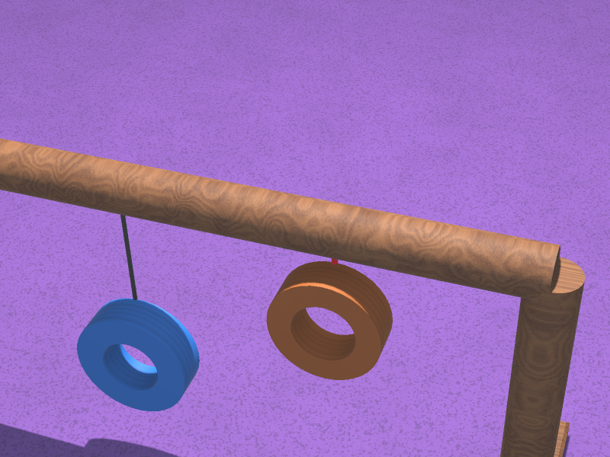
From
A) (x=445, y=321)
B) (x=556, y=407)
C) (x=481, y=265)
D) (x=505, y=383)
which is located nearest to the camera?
(x=481, y=265)

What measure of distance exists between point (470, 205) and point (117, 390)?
13.28 inches

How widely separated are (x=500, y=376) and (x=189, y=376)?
205 millimetres

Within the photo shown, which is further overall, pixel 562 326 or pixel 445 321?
pixel 445 321

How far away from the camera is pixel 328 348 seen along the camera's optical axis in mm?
508

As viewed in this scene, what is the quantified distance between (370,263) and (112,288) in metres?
0.306

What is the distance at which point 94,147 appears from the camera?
0.876m

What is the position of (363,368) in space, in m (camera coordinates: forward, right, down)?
(0.496, 0.027, 0.065)

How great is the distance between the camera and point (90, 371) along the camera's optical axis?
0.570 meters

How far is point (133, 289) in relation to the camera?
1.797ft

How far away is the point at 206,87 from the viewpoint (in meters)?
0.956

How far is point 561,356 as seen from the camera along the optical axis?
0.464 m

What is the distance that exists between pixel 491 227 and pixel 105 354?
33.0 centimetres

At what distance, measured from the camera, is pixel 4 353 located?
676 mm

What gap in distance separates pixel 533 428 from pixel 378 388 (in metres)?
0.167

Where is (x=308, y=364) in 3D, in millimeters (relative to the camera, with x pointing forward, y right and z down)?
(508, 2, 65)

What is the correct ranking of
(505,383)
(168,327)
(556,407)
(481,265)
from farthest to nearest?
(505,383) > (168,327) > (556,407) > (481,265)

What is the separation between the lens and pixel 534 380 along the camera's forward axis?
1.550ft

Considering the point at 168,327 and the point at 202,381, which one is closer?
the point at 168,327

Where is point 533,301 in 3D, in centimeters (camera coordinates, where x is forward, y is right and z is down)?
(44.9, 9.7, 3.1)

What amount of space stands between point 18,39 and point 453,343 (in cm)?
58.7

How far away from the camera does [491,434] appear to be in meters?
0.612
